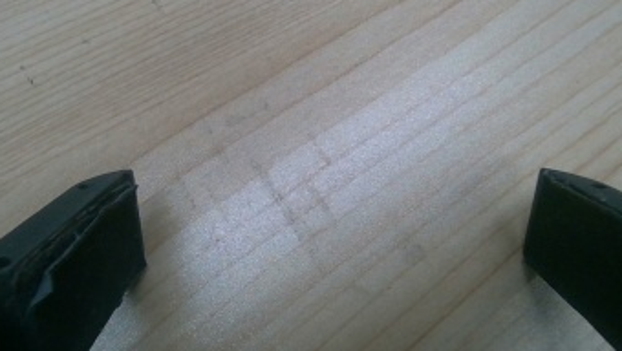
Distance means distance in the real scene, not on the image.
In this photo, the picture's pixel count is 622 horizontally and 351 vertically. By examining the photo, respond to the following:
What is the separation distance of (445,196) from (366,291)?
3.2 cm

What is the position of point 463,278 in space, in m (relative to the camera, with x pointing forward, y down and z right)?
(0.100, 0.025, 0.037)

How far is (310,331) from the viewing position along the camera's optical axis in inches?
3.72

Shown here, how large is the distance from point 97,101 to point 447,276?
0.105m

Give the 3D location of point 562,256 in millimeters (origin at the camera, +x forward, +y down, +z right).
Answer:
(74, 15, 45)

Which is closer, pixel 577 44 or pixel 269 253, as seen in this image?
pixel 269 253

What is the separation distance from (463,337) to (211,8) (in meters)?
0.114

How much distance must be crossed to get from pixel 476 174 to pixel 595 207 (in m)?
0.042

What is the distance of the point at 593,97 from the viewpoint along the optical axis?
11.6 centimetres

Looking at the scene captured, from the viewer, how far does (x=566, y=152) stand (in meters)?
0.111

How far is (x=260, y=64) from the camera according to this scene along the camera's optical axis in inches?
4.50

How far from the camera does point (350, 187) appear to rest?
105mm

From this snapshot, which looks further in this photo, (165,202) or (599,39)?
(599,39)

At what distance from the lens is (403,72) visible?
11.6 cm

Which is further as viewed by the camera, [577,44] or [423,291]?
[577,44]

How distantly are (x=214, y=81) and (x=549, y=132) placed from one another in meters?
0.095

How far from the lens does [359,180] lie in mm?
106

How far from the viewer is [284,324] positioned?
0.095 metres

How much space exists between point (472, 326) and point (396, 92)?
0.063 meters

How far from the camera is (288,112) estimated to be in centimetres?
11.0

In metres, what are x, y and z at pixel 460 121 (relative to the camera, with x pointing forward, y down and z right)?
(0.112, -0.015, 0.041)
